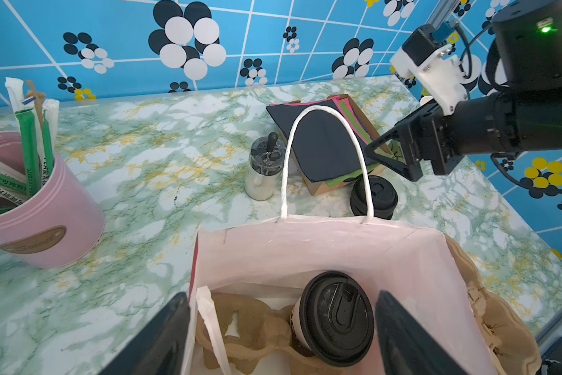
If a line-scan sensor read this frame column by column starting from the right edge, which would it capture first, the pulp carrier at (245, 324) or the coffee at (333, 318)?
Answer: the coffee
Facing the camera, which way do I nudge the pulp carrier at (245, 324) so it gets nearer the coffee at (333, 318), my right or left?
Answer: left
